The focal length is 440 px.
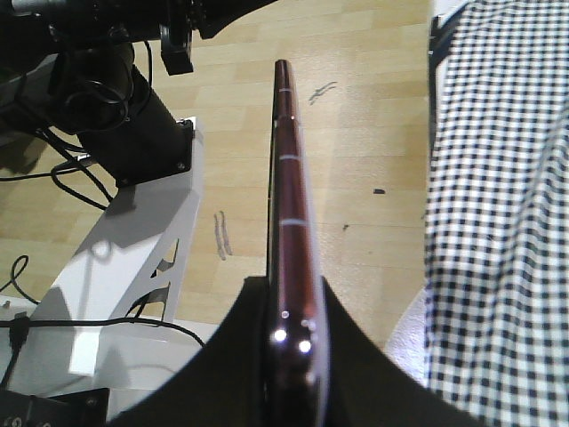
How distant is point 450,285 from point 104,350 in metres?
0.46

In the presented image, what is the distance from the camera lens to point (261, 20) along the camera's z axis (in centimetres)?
199.2

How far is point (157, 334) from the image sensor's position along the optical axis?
1.619ft

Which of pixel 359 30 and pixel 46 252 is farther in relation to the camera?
pixel 359 30

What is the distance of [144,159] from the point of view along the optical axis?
1.459 feet

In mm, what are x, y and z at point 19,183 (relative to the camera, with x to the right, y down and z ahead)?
(-1118, -66, 1849)

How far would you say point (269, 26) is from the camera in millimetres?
1955

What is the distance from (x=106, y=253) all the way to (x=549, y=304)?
0.55 metres

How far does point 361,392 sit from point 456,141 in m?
0.76

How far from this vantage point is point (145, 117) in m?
0.40

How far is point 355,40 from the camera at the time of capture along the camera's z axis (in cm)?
175.5

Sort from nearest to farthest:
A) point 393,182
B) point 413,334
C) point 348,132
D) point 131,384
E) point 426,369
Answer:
1. point 131,384
2. point 426,369
3. point 413,334
4. point 393,182
5. point 348,132

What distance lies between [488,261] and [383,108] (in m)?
0.97

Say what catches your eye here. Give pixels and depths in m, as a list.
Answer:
- phone (289,197): 0.106 m

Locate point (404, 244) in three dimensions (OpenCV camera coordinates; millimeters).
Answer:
(328, 125, 1231)

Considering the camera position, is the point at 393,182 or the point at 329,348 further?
the point at 393,182

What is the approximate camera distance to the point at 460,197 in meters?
0.71

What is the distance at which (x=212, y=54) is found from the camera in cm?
195.0
